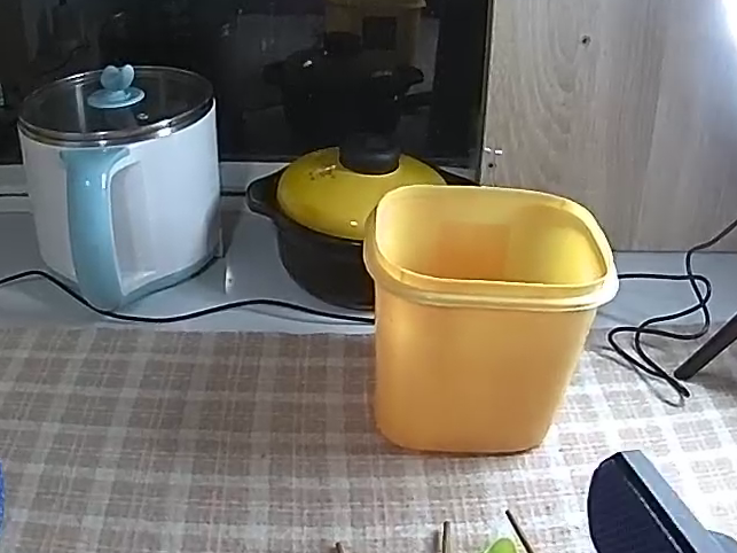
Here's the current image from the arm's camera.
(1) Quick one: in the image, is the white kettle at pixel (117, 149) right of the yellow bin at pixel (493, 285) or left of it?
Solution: Left.
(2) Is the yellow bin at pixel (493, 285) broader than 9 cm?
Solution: Yes.
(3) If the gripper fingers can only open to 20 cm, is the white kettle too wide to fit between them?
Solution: No.
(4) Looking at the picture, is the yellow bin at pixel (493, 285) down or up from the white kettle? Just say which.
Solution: Down.
